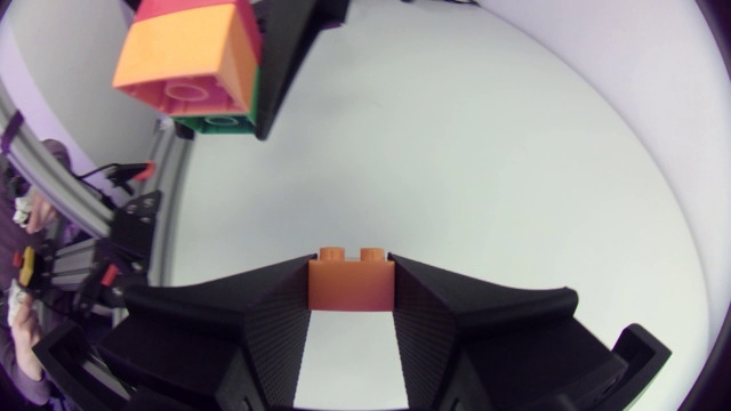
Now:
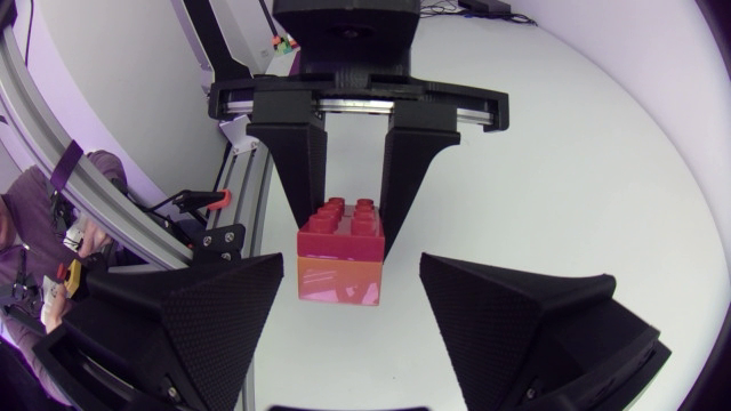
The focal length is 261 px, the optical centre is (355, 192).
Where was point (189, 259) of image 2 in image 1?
[112, 222]
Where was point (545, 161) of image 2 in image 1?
[465, 124]
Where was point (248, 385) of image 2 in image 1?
hidden
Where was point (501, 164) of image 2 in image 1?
[415, 127]
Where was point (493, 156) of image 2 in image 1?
[407, 120]
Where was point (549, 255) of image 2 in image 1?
[464, 214]
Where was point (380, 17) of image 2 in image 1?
moved
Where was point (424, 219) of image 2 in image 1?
[327, 179]
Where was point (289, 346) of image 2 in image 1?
hidden
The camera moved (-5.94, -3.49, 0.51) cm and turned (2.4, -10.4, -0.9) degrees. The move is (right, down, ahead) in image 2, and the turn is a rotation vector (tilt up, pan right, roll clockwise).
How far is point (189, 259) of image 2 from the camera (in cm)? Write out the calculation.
In image 1: (112, 222)
Lens distortion: too large to triangulate
Depth by eye: about 22.3 cm
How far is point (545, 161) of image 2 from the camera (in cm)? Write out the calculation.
In image 1: (465, 124)
Lens distortion: too large to triangulate
Depth by eye: about 30.2 cm
